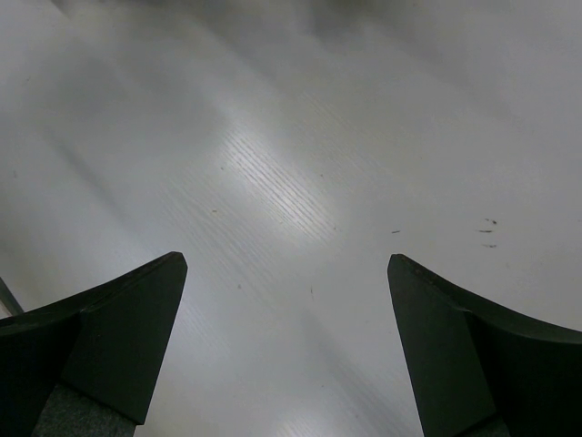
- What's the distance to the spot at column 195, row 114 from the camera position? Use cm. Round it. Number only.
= 39
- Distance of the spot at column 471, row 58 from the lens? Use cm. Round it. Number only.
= 35
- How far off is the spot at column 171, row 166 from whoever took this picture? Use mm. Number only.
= 384
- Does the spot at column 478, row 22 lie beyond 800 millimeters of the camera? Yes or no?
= no
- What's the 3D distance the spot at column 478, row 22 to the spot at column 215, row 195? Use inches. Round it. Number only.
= 13
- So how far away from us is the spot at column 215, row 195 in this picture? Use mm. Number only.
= 370
